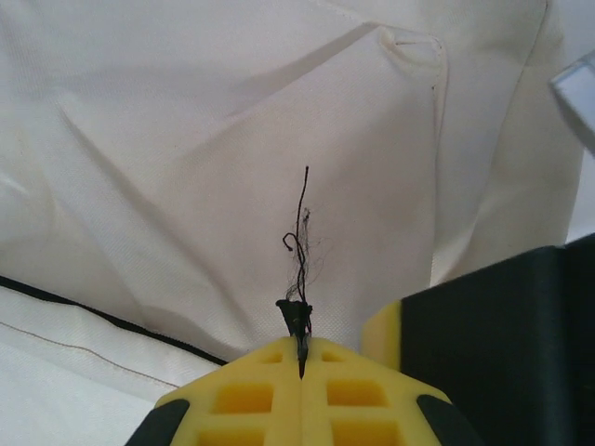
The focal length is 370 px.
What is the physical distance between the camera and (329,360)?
80mm

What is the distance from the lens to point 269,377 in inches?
2.81

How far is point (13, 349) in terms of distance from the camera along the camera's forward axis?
248 mm

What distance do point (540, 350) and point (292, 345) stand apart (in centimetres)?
5.1

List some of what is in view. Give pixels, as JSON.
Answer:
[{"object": "student bag", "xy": [232, 140]}, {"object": "thin black thread", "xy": [304, 232]}]

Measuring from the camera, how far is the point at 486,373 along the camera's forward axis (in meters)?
0.078

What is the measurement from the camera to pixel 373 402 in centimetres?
7.2

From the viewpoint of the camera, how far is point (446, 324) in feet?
0.288

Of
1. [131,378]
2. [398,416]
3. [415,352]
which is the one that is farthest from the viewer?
[131,378]

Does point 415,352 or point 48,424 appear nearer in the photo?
point 415,352

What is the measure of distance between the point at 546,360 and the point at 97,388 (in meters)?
0.261

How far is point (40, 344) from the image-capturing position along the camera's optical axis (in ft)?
0.806

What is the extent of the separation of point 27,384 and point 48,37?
0.788 feet

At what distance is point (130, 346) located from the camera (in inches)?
9.25

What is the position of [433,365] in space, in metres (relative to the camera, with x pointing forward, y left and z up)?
(0.088, -0.033, -0.035)

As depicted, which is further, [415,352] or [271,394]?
[415,352]

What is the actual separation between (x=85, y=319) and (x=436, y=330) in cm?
23.5

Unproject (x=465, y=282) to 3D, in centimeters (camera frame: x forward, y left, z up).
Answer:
(8.6, -4.0, -1.4)
